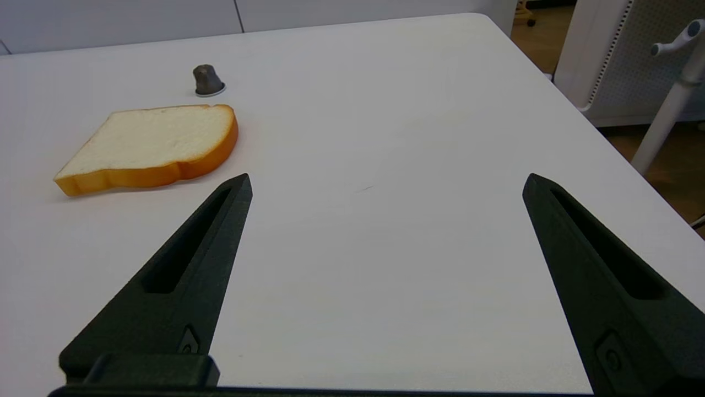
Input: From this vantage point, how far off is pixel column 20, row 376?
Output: Approximately 22.7 cm.
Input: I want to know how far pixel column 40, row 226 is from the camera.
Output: Approximately 32.0 cm.
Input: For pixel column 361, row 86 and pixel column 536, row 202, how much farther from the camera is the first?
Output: Approximately 31.5 cm.
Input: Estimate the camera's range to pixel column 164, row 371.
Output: Approximately 6.3 cm.
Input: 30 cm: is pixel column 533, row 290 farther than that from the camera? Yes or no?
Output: No.
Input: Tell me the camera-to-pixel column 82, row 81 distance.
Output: Approximately 53.6 cm.
